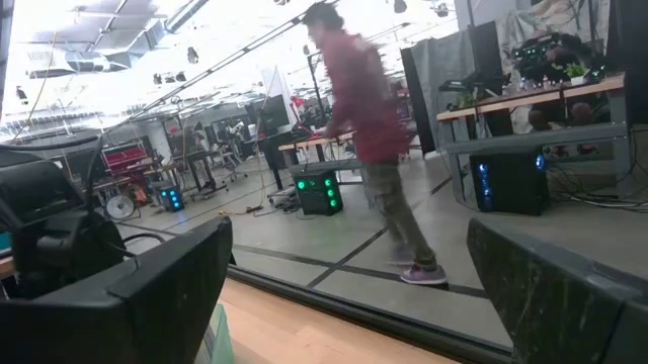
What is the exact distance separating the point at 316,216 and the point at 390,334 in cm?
335.2

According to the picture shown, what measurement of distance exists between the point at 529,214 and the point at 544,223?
0.493 ft

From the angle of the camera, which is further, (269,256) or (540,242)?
(269,256)

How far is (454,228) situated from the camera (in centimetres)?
258.8

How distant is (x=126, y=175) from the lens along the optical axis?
4725 mm

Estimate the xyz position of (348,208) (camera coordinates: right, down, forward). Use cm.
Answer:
(30.2, 30.2, 368.2)

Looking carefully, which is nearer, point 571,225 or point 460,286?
point 460,286

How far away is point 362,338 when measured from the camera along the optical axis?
400 millimetres

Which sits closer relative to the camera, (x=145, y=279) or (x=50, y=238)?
(x=145, y=279)

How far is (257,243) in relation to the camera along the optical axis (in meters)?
3.377

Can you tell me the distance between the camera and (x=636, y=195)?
2.303 m

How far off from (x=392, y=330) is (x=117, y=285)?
381 millimetres

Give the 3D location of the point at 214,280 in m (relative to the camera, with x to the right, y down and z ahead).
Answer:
(-0.030, 0.027, 0.090)

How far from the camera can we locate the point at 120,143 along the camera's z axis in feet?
15.534

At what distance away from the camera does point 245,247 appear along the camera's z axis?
3.354m

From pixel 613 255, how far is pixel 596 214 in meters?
0.569

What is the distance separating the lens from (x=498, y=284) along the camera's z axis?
9.2 cm

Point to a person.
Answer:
[370, 120]
